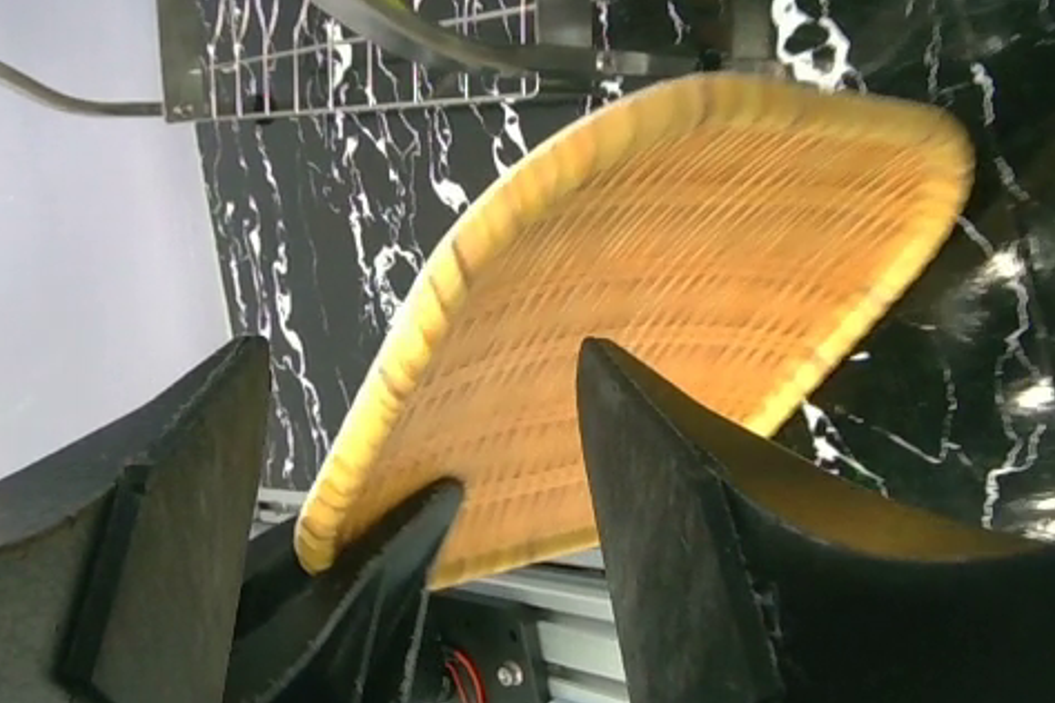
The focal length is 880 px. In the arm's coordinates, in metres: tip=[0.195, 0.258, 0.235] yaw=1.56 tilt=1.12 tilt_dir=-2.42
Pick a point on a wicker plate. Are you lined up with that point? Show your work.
Wicker plate: at (726, 228)
Going straight down, the gripper lands at: (988, 247)
Gap right in the image ≈ -0.024 m
Gap up in the image ≈ 0.013 m
Image right, in the arm's axes = (cos(yaw), sin(yaw)) = (cos(1.56), sin(1.56)) = (0.011, 1.000)
Image up, in the arm's axes = (-sin(yaw), cos(yaw)) = (-1.000, 0.011)
Move = gap right × image right + gap up × image up = -0.024 × (0.011, 1.000) + 0.013 × (-1.000, 0.011) = (-0.013, -0.024) m
Goal = tip + move = (0.195, 0.258) + (-0.013, -0.024) = (0.182, 0.234) m
Distance to move = √((-0.013)² + (-0.024)²) = 0.027 m
Lined up (within 0.02 m)? 0.027 ≥ 0.02, so no
